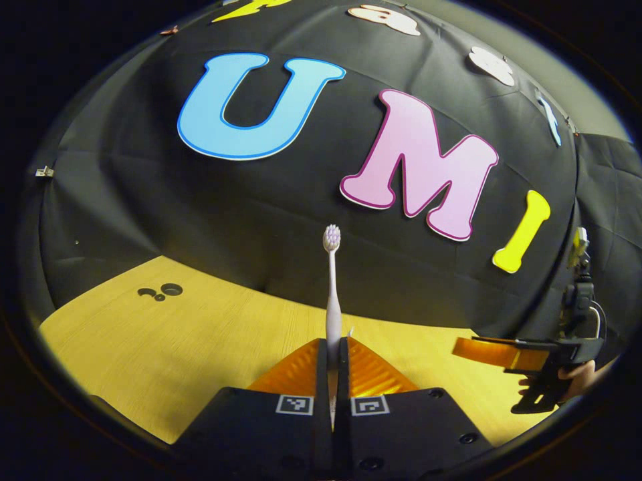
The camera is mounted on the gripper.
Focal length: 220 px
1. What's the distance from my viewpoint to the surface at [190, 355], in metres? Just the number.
0.238
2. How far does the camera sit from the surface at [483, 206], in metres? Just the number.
0.421
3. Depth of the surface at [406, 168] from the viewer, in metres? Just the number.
0.396
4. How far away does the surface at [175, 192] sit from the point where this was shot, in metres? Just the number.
0.399
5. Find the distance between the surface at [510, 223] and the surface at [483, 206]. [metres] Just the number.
0.139
